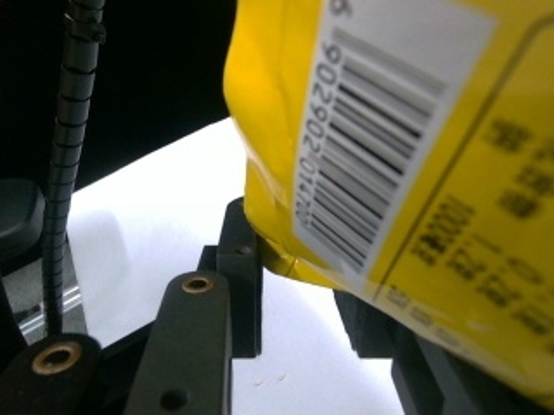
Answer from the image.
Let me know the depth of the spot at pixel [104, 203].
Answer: ~361 millimeters.
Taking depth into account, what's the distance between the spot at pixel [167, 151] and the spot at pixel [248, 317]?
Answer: ~347 millimeters.
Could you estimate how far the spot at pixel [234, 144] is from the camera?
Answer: ~382 millimeters.
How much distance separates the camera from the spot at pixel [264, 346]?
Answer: ~225 millimeters.
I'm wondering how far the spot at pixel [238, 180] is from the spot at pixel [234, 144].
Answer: ~57 millimeters.
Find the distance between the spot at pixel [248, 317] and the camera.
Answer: ~85 millimeters.
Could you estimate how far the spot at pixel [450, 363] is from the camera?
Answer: ~62 millimeters.
